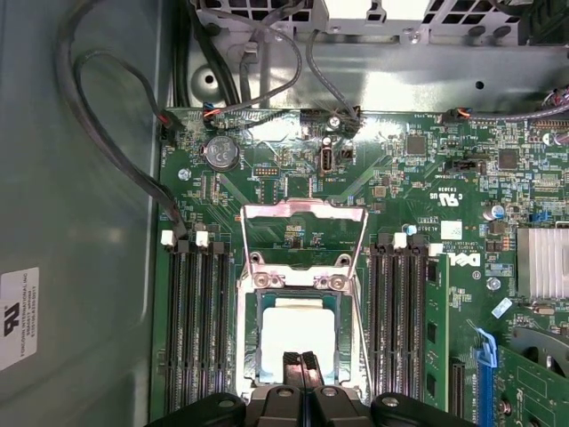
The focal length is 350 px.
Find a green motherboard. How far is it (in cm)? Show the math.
Position in the image: (443, 195)
Edges: (156, 263), (525, 270)
Size in the image = sqrt((525 - 156)^2 + (270 - 263)^2) = 369 px
True size: about 22.5 cm
Depth = focal length * true size / size in the image = 350 * 22.5 / 369 = 21.3 cm
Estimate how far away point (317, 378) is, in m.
0.130
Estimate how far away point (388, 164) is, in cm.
22.0
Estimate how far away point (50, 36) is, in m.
0.125
